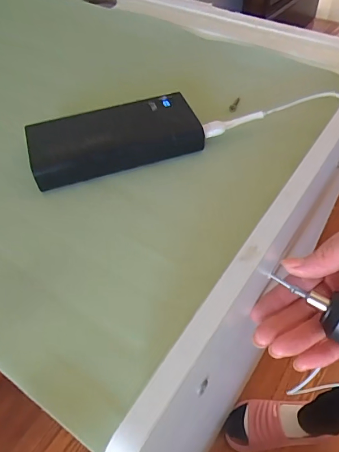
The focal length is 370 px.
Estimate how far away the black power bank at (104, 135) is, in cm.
31.3
